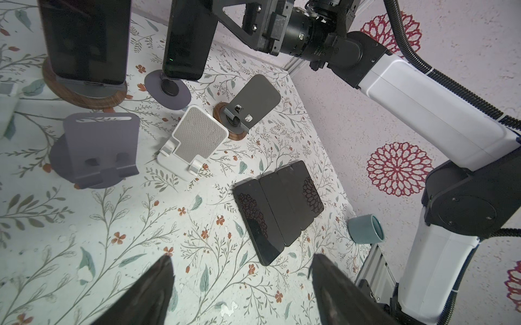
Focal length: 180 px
Suppose a robot drags the black phone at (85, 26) a little to the left. Relative to the image, is that away from the centre or toward the centre?
Away from the centre.
Which way, right or left, would I slide the gripper in a photo edit to move it away from the black phone?
Right.
